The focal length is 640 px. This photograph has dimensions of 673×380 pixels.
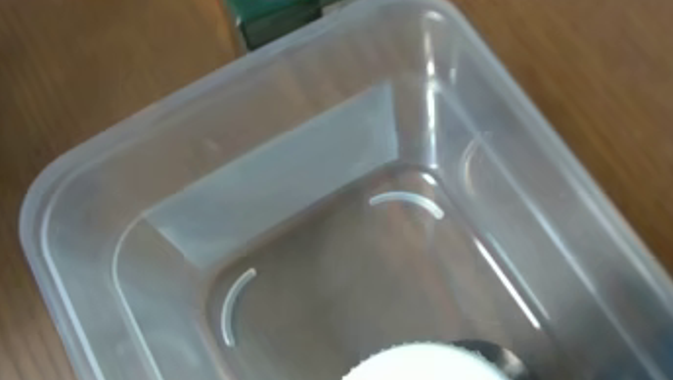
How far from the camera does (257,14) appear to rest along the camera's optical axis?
0.277 meters

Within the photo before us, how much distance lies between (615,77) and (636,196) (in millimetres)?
58

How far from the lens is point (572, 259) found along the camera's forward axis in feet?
0.579

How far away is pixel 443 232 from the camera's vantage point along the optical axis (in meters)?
0.258

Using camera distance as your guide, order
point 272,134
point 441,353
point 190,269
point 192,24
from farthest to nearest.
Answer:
point 192,24
point 190,269
point 272,134
point 441,353

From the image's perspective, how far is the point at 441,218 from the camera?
26.0 centimetres

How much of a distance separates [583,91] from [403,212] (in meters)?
0.100

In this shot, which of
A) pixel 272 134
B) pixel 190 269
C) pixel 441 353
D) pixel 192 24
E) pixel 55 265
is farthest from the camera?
pixel 192 24

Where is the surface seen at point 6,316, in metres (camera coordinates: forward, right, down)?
(0.268, -0.129, 0.051)

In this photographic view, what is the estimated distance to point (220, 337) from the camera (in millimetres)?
253

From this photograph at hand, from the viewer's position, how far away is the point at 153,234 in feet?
0.681

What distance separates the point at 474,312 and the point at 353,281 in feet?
0.164

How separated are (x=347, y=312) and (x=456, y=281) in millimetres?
45

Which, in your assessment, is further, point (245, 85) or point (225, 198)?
point (225, 198)

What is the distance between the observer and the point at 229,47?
0.998ft

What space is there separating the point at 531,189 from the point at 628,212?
0.102 metres

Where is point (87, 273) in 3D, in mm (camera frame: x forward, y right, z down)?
(178, -65, 22)

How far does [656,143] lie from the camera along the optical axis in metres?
0.263

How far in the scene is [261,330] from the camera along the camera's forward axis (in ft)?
0.829

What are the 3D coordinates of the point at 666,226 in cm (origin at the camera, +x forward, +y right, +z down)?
(24.8, 13.8, 1.5)

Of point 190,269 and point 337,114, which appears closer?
point 337,114

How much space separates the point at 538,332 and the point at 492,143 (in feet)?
0.298

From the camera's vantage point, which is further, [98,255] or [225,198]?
[225,198]
